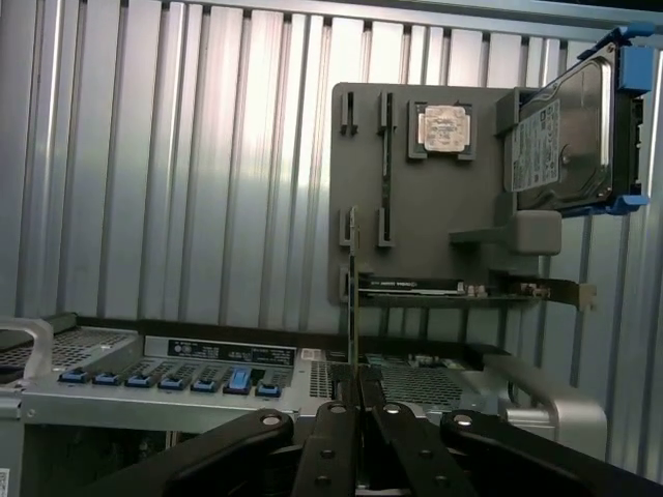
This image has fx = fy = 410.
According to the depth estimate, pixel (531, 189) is 0.336 m from the camera.
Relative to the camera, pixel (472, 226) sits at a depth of 0.393 m.
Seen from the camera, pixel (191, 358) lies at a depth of 0.378 m.
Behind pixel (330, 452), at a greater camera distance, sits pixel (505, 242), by 0.194 m.
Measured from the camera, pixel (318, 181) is 0.396 m away.
